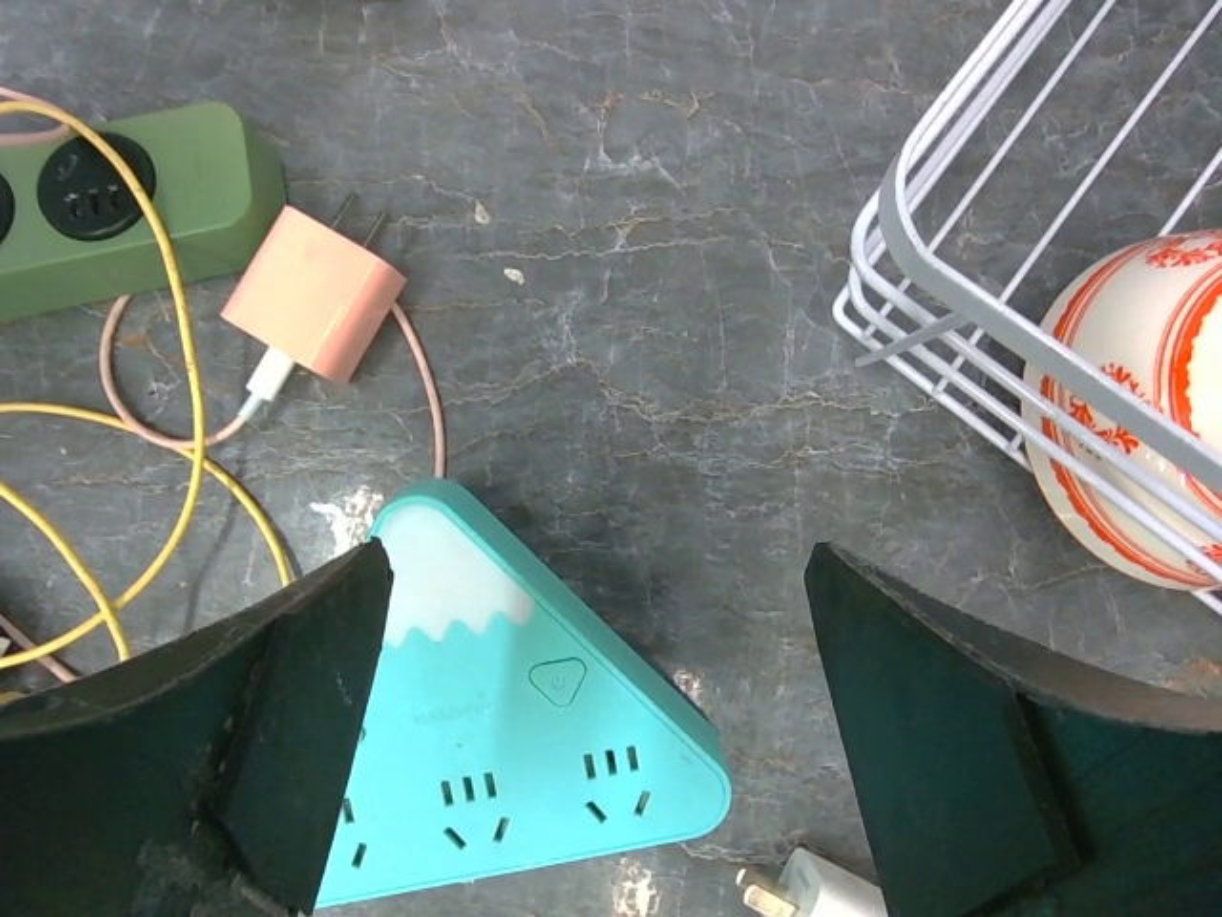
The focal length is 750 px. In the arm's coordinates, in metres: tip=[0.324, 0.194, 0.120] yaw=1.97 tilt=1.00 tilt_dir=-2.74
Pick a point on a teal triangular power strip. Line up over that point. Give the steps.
Teal triangular power strip: pixel (524, 746)
Spot straight below the gripper: (601, 563)
Gap right in the picture ≈ -0.022 m
Gap up in the picture ≈ -0.053 m
Picture right, in the arm's axes = (cos(yaw), sin(yaw)) = (cos(1.97), sin(1.97)) = (-0.389, 0.921)
Picture up, in the arm's axes = (-sin(yaw), cos(yaw)) = (-0.921, -0.389)
Move = gap right × picture right + gap up × picture up = -0.022 × (-0.389, 0.921) + (-0.053) × (-0.921, -0.389) = (0.057, 0.000) m
New position = tip + move = (0.324, 0.194) + (0.057, 0.000) = (0.381, 0.194) m
Length of the move = √(0.057² + 0.000²) = 0.057 m
Lined up before moving (within 0.02 m)? 0.057 ≥ 0.02, so no
